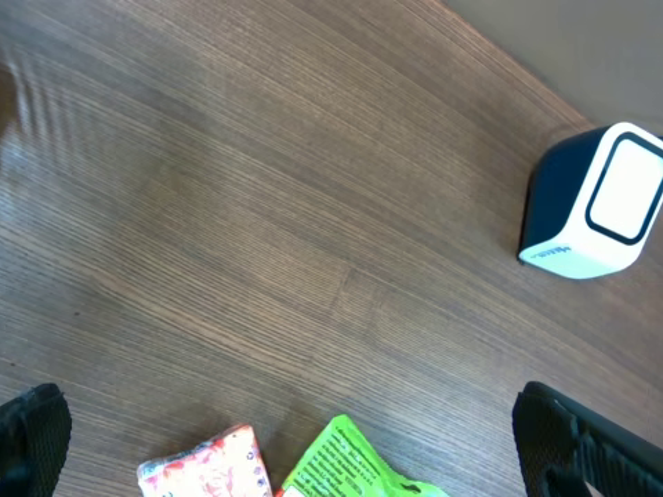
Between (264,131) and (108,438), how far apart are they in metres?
0.24

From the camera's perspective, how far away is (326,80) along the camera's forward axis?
378 mm

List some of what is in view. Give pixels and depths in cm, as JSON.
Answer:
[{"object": "small red-and-white packet", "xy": [207, 468], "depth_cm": 26.2}, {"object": "green packet", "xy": [350, 463], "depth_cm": 31.4}]

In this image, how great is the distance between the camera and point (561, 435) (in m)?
0.08

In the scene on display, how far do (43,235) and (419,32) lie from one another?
14.37 inches

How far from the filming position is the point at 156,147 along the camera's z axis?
12.24 inches

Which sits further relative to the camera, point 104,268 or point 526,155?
point 526,155

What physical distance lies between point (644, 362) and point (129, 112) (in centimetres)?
55.0

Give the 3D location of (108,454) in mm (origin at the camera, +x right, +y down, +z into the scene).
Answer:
(-141, 131, 271)

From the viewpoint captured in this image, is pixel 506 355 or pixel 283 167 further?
pixel 506 355

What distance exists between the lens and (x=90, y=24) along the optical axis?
11.93 inches

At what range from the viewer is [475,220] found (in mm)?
424

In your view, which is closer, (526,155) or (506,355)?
(506,355)

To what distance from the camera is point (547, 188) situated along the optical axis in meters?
0.42

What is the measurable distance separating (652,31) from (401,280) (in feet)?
1.01

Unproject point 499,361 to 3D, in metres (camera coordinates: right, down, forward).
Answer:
(0.149, 0.101, 0.412)

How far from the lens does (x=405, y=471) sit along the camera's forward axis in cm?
35.8

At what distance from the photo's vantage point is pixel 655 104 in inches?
18.68
